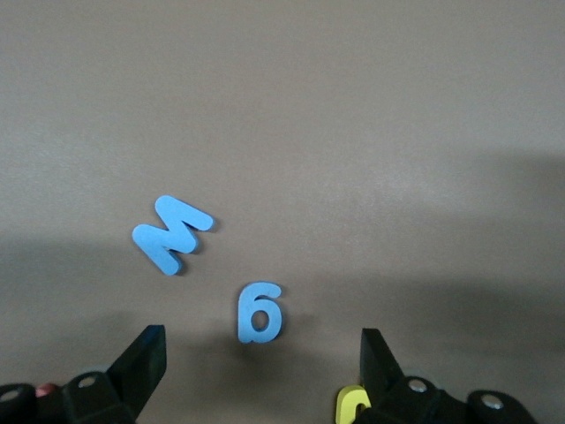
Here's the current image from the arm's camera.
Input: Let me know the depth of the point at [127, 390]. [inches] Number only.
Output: 4.5
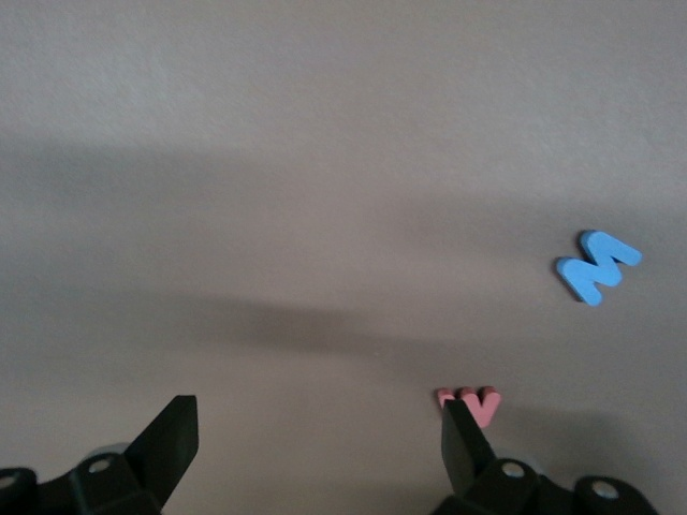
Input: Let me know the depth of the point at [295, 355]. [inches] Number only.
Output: 9.9
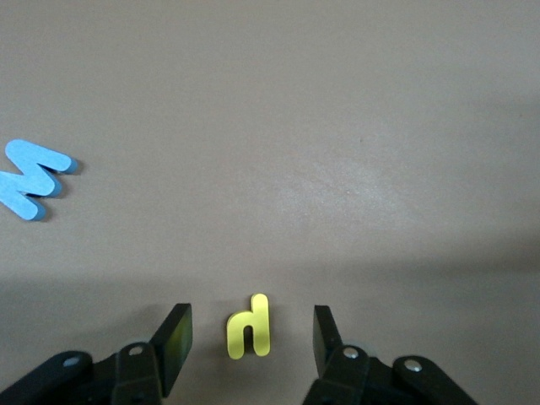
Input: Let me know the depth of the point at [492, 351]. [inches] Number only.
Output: 8.4
